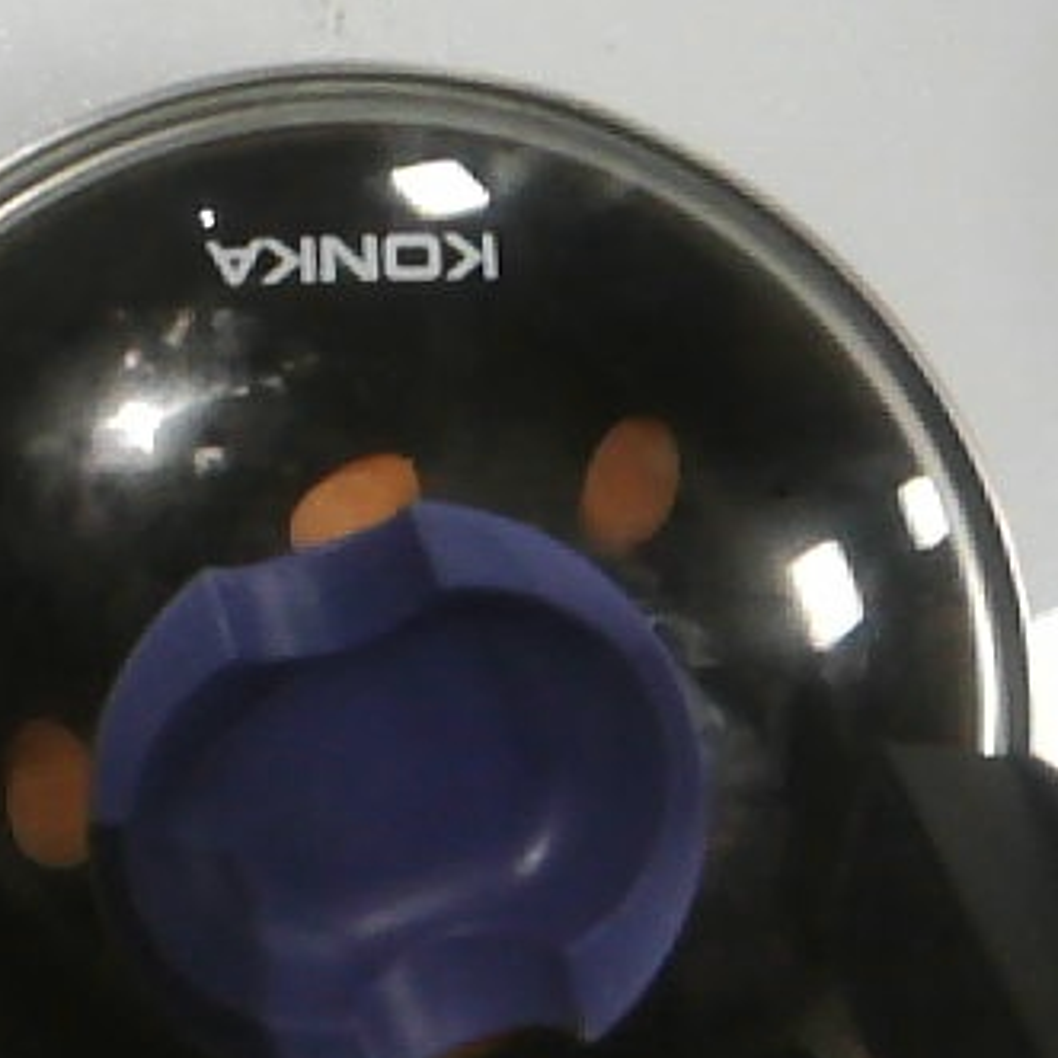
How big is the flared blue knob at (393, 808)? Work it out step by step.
Physical span ≈ 6.1 cm
Opposite edges: (108, 908), (699, 701)
Span in pixels = √((699 - 108)² + (908 - 701)²) = 626 px
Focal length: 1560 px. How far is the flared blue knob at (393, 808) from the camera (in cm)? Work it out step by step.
Distance from the camera = focal length × physical span / span in pixels = 1560 × 6.1 / 626 = 15.2 cm
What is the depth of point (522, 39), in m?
0.295
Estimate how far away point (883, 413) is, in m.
0.201
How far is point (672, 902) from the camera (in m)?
0.154
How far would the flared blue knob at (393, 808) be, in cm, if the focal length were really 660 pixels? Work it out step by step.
Distance from the camera = focal length × physical span / span in pixels = 660 × 6.1 / 626 = 6.4 cm
